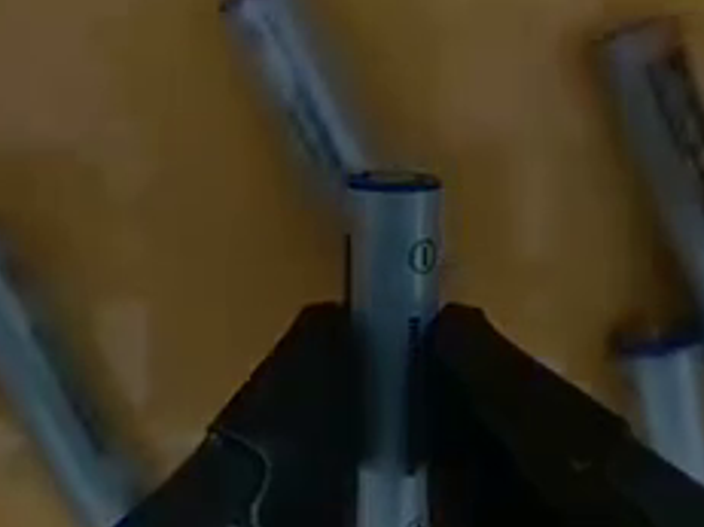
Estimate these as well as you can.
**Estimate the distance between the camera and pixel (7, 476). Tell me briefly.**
5.1 inches.

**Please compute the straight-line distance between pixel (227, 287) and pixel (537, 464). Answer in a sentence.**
It's about 2.4 inches.

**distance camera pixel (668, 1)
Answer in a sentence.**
It's 4.7 inches away.

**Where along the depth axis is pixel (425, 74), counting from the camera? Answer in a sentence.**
It's 4.7 inches away.

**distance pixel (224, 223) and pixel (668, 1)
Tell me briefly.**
Around 2.4 inches, point to point.

